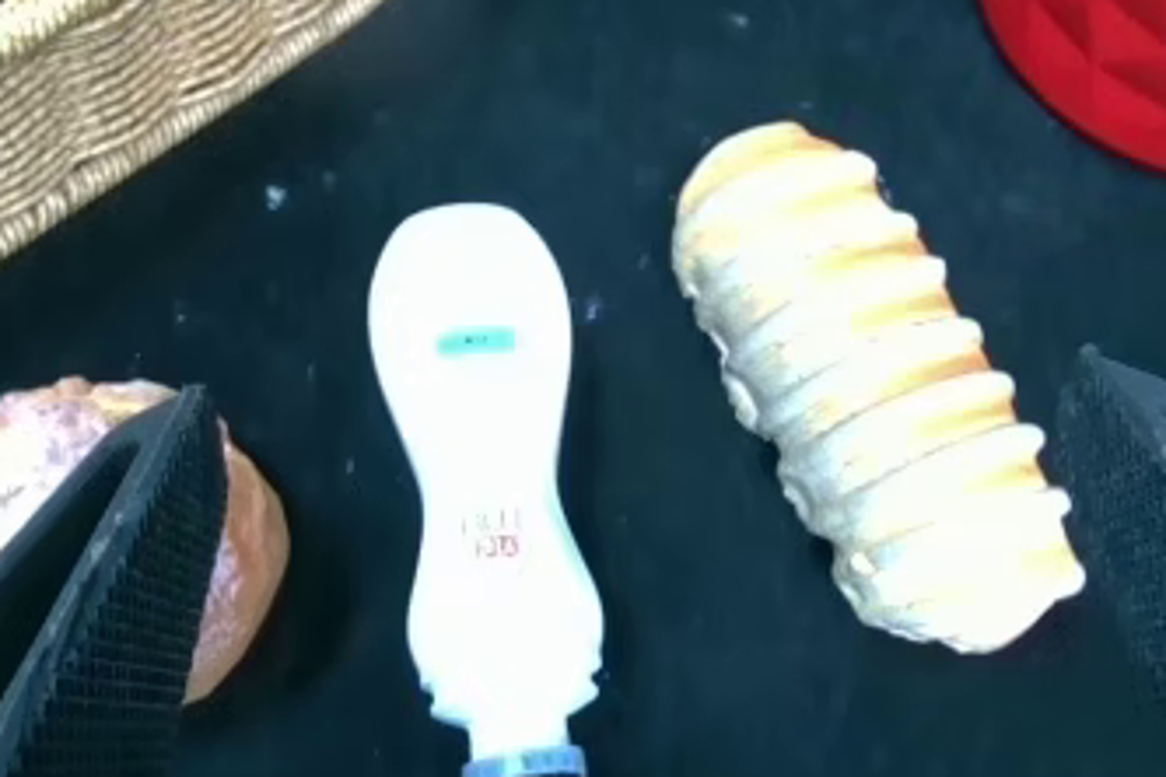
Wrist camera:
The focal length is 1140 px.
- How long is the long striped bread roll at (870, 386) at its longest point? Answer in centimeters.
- 14 centimeters
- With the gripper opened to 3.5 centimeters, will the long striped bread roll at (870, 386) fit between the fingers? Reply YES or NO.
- NO
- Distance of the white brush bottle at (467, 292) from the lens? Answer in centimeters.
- 27 centimeters
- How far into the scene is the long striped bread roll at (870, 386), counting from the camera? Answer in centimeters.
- 27 centimeters
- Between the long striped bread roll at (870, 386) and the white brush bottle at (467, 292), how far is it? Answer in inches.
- 4 inches
